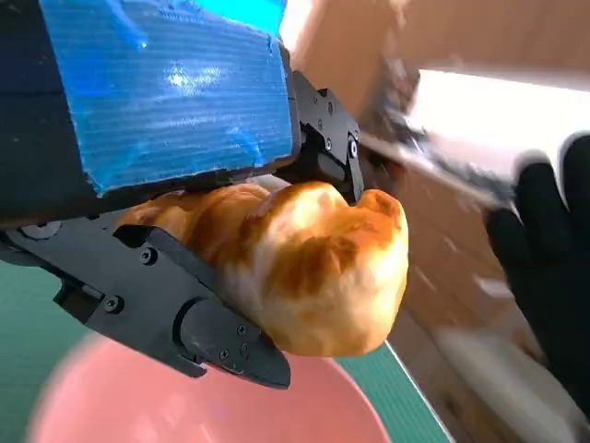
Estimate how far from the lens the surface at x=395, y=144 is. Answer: 292.6 centimetres.
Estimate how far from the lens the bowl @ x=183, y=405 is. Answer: 27.1 centimetres.
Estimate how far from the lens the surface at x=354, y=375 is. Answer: 42.9 centimetres.
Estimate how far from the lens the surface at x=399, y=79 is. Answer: 296.1 centimetres.
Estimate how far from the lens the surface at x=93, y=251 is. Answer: 7.1 centimetres.
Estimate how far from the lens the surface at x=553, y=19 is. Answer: 175.4 centimetres.
